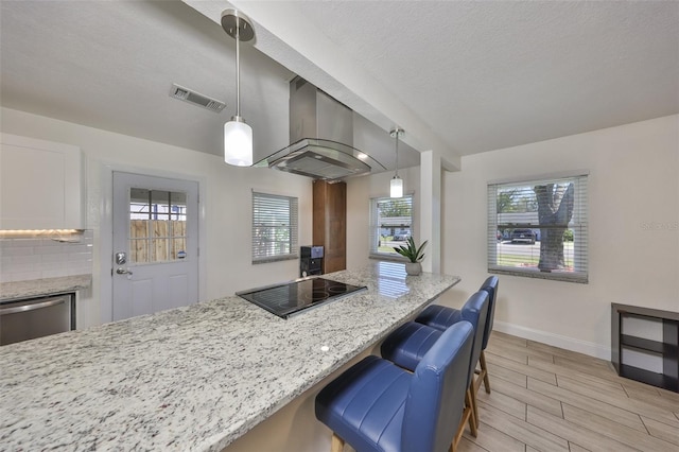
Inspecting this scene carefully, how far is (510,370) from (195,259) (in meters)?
3.70

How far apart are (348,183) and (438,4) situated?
3503 millimetres

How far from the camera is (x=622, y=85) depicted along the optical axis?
67.8 inches

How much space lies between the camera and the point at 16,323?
5.88 feet

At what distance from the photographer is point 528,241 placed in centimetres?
286

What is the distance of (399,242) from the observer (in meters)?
4.01

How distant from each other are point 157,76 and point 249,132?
3.79 feet

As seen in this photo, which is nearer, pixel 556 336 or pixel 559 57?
pixel 559 57

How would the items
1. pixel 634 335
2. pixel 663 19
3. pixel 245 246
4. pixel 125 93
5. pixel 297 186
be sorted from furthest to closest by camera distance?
pixel 297 186, pixel 245 246, pixel 634 335, pixel 125 93, pixel 663 19

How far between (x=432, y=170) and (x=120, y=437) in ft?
8.90

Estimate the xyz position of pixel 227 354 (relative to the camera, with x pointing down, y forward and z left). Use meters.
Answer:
(0.45, 0.84, 0.39)

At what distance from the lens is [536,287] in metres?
2.82

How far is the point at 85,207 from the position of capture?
241 centimetres

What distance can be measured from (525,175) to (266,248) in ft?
12.1

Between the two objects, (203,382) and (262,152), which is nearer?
(203,382)

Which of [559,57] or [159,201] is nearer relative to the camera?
[559,57]

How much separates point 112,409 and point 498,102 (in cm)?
272

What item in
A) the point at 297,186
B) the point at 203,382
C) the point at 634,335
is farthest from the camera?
the point at 297,186

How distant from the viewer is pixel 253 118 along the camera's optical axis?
7.48ft

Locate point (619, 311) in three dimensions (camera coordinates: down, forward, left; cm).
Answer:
(78, 221, -256)

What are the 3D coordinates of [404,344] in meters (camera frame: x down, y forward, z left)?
(0.71, 1.44, -0.39)

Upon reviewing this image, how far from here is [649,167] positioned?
2262 millimetres

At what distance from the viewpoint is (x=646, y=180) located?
227 cm
